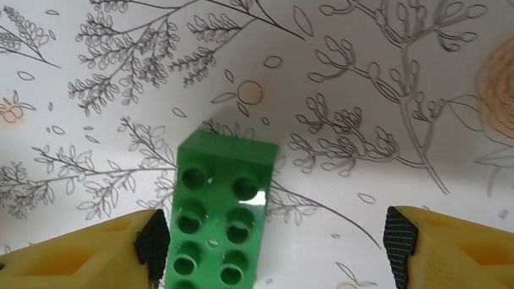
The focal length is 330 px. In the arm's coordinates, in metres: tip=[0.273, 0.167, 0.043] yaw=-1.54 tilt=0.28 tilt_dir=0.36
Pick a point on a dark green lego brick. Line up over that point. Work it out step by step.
Dark green lego brick: at (224, 176)
Going straight down, the gripper lands at: (283, 177)
Gap right in the image ≈ -0.018 m
Gap up in the image ≈ 0.009 m
Image right, in the arm's axes = (cos(yaw), sin(yaw)) = (cos(-1.54), sin(-1.54)) = (0.031, -1.000)
Image up, in the arm's axes = (-sin(yaw), cos(yaw)) = (1.000, 0.031)
Move = gap right × image right + gap up × image up = -0.018 × (0.031, -1.000) + 0.009 × (1.000, 0.031) = (0.008, 0.018) m
Target = tip + move = (0.273, 0.167) + (0.008, 0.018) = (0.281, 0.185) m
Distance to move = √(0.008² + 0.018²) = 0.01970 m
Lined up already (within 0.02 m)? 0.01970 < 0.02, so yes
